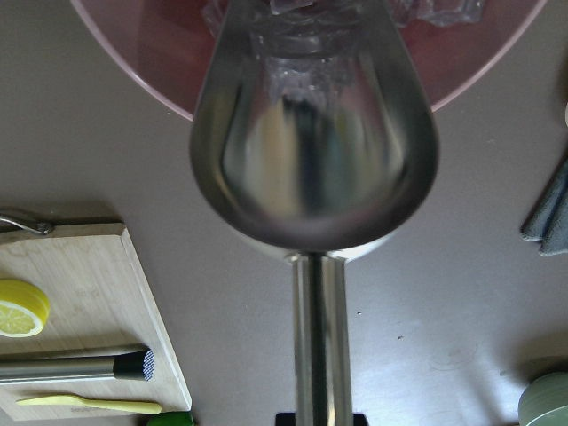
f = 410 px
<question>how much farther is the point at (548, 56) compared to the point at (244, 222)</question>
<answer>154 mm</answer>
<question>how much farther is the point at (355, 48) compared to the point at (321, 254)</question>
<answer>28 mm</answer>
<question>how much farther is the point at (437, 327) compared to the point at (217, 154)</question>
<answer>349 mm</answer>
